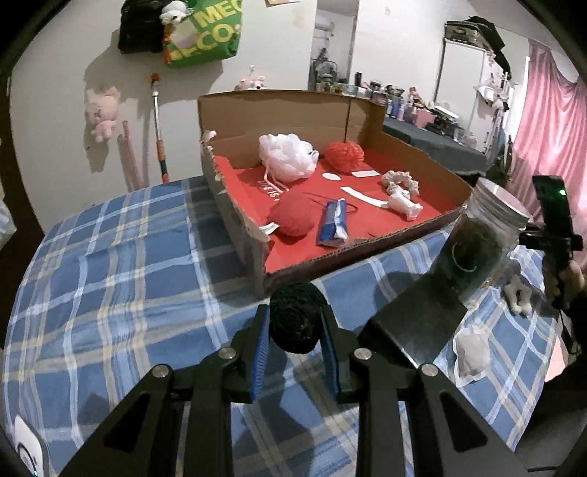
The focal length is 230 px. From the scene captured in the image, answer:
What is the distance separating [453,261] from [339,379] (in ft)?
0.515

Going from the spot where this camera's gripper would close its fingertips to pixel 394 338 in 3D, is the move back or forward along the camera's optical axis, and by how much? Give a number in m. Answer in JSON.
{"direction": "back", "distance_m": 0.035}

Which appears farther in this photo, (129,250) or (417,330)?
(129,250)

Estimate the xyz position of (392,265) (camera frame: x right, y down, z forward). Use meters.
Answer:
(0.098, 0.010, 0.211)

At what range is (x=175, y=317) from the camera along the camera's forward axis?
15.7 cm

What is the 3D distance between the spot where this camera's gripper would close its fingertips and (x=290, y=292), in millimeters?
16

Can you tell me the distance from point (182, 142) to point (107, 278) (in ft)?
3.418

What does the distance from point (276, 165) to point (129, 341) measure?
0.275m

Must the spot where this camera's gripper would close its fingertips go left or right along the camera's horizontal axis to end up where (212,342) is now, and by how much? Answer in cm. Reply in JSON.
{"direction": "left", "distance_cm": 5.8}

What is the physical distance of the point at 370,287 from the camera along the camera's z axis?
0.196 meters

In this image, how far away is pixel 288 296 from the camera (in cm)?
12.0

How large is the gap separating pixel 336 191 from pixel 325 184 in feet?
0.087

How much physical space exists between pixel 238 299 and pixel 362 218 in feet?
0.607

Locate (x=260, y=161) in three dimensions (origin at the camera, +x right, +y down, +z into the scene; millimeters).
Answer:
(-59, -162, 366)

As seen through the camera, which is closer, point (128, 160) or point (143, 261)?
point (143, 261)

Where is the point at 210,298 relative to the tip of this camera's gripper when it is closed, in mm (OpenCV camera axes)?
(-69, 2, 46)

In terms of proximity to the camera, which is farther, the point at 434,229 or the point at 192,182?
the point at 192,182

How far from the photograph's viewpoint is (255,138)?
1.093 ft

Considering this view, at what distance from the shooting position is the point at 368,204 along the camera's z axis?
1.006ft

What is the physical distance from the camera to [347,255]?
18.5cm

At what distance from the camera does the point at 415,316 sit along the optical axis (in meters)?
0.105

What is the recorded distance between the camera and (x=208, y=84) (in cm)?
80.0

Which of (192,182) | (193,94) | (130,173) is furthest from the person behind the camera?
(130,173)

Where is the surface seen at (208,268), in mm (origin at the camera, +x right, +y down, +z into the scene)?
(-79, 13, 200)

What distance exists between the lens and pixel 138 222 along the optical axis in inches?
9.59

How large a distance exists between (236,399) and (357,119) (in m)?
0.486

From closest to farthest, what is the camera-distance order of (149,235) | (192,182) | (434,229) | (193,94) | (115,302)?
(115,302) → (149,235) → (434,229) → (192,182) → (193,94)
